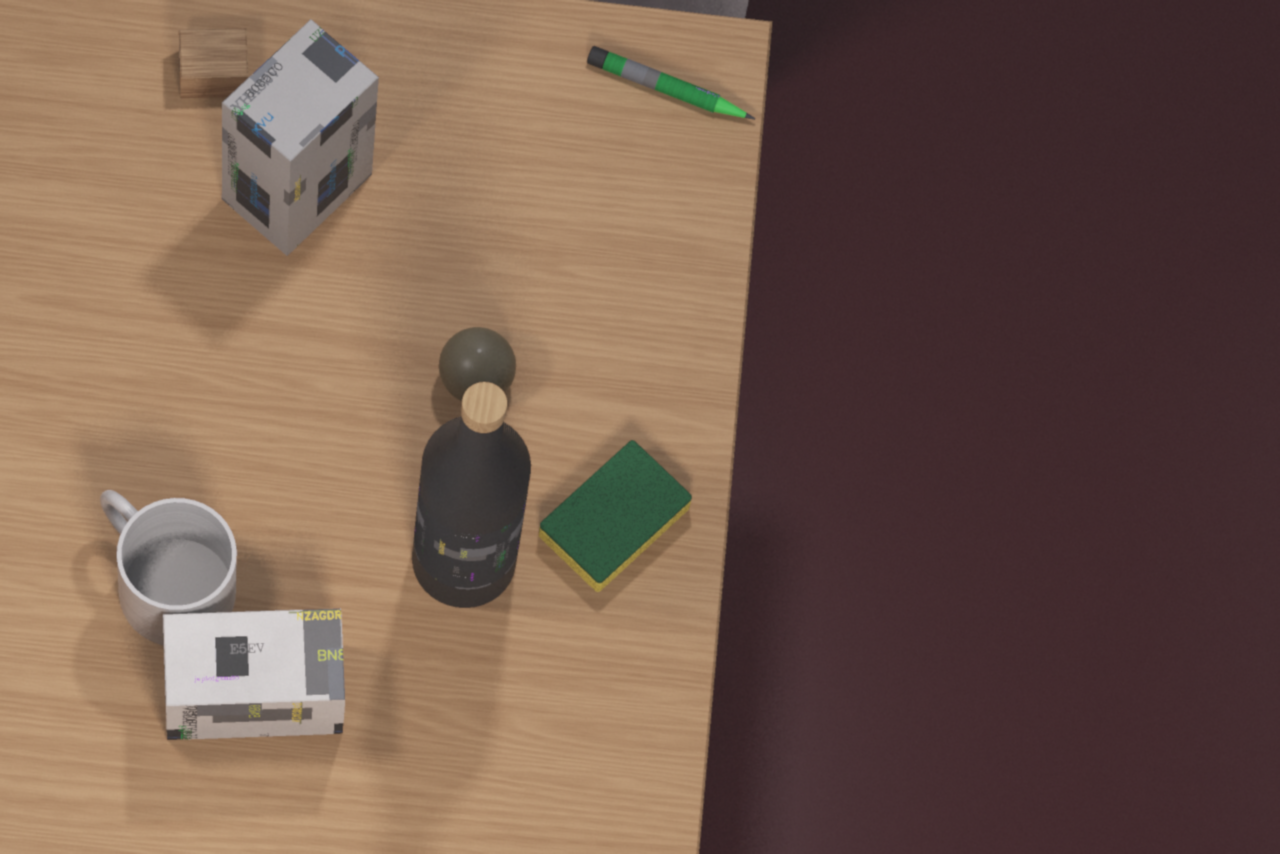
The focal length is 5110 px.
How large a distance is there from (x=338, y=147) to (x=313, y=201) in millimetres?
60

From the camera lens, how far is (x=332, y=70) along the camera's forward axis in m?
3.66

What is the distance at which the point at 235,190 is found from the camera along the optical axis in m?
3.76

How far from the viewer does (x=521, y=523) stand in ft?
11.81

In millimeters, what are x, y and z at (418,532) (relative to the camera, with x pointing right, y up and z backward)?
(-157, -75, -3621)

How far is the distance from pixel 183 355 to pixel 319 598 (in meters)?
0.21

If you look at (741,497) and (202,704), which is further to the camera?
(741,497)

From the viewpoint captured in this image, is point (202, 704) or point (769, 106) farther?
point (769, 106)

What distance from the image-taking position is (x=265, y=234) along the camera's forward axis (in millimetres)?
3782

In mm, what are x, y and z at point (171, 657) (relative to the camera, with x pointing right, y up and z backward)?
(-328, -161, -3579)

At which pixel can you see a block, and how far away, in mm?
(212, 62), 3796 mm

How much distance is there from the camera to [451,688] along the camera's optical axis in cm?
366.7

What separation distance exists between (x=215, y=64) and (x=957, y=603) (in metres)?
1.04

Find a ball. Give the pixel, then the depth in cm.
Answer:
(476,361), 370.3 cm

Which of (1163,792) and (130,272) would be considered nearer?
(130,272)

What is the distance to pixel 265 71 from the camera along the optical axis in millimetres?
3651

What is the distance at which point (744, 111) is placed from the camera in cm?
384.6

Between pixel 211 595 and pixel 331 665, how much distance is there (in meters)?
0.10

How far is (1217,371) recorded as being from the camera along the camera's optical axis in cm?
463.9
